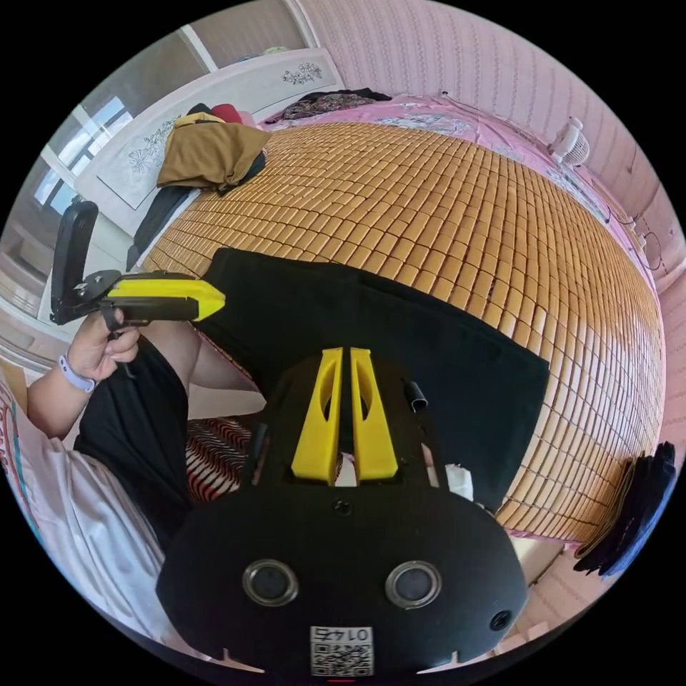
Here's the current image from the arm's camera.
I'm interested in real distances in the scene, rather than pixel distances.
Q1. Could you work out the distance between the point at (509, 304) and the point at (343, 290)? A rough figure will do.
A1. 234mm

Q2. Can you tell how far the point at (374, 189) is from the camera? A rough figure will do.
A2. 325mm

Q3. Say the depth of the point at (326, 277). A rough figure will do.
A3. 257mm

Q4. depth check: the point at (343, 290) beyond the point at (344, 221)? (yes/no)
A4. No

